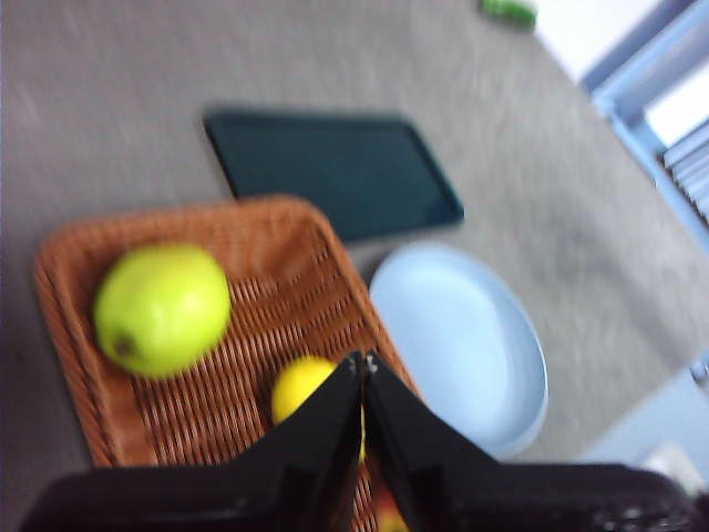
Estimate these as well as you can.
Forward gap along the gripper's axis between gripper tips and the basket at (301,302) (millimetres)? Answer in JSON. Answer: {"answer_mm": 249}
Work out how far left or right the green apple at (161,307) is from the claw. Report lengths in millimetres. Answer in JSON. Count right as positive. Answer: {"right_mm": -111}
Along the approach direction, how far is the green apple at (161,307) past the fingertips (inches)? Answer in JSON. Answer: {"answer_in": 5.5}
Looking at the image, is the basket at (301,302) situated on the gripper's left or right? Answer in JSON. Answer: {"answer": "left"}
